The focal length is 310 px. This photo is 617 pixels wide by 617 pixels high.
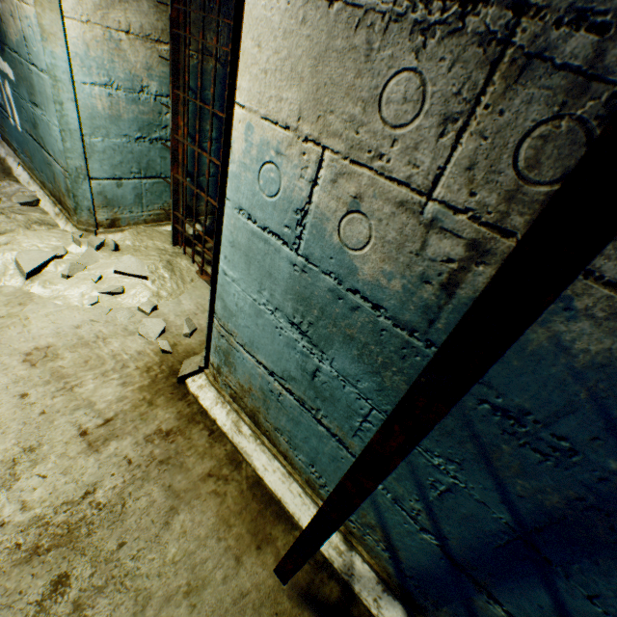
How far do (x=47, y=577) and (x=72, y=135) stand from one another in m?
2.63

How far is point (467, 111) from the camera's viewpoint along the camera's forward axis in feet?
2.06

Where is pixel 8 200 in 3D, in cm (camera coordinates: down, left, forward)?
(-105, 290, 298)

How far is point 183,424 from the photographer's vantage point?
1.78 meters

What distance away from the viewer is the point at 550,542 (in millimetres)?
805

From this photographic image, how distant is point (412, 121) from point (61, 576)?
6.44 ft

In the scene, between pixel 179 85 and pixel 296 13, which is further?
pixel 179 85

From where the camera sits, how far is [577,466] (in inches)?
27.7

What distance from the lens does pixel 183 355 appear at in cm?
215

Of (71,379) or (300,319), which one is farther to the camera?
(71,379)

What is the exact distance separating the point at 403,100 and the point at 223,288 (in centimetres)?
106

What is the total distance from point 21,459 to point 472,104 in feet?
7.19

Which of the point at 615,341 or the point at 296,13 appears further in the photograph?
the point at 296,13

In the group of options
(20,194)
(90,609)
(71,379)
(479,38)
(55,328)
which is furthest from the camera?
(20,194)

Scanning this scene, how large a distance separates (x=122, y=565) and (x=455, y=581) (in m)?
1.30

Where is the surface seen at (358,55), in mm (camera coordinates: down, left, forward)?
(-600, -118, 731)

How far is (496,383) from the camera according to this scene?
0.76 meters

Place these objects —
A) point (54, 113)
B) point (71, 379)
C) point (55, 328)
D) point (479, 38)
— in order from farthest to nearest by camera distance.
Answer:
point (54, 113) > point (55, 328) > point (71, 379) > point (479, 38)

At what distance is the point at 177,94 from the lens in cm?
227

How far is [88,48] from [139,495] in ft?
8.95

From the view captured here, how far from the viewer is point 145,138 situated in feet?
8.43

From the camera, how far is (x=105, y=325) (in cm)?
217

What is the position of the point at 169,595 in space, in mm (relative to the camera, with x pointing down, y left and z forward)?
(1153, 560, 1240)
